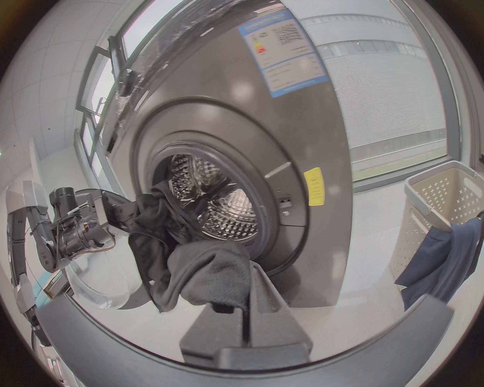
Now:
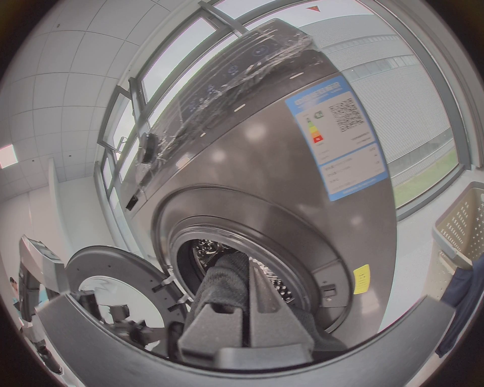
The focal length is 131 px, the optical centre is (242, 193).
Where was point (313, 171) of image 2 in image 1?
[258, 75]
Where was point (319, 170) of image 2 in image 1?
[262, 73]
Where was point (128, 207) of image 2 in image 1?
[109, 149]
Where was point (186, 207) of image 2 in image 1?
[159, 127]
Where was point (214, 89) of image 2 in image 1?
[185, 26]
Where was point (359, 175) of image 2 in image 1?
[299, 77]
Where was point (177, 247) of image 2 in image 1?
[152, 171]
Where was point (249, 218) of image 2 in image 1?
[209, 124]
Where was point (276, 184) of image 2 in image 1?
[228, 88]
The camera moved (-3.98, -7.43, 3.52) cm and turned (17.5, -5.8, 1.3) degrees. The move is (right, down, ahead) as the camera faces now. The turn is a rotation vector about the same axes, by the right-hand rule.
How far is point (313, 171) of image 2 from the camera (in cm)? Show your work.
Match in image 1: (258, 75)
Lens distortion: too large to triangulate
Estimated depth ≈ 11.6 cm
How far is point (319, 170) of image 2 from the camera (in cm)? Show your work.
Match in image 1: (262, 73)
Lens distortion: too large to triangulate
Estimated depth ≈ 11.3 cm
